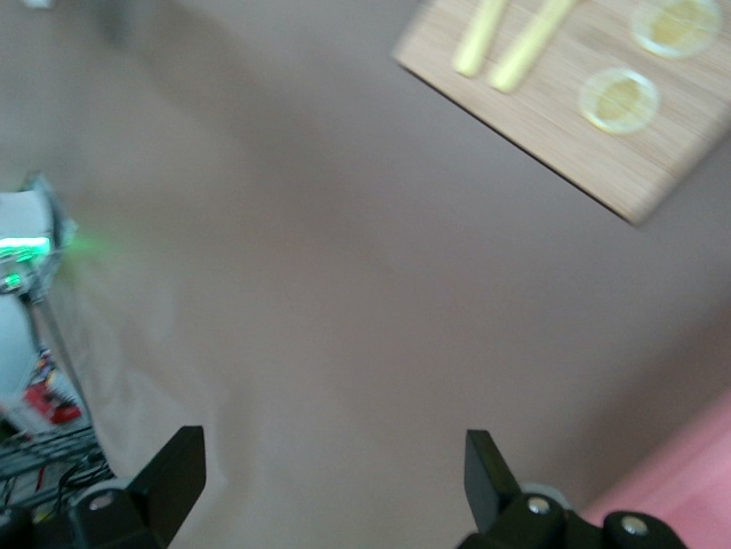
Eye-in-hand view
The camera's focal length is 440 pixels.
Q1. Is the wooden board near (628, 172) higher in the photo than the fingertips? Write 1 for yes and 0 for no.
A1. 1

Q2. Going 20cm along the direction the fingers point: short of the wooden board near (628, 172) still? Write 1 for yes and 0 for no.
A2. 1

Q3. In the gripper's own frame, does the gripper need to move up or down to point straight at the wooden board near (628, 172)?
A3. Up

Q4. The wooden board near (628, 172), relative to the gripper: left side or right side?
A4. Right

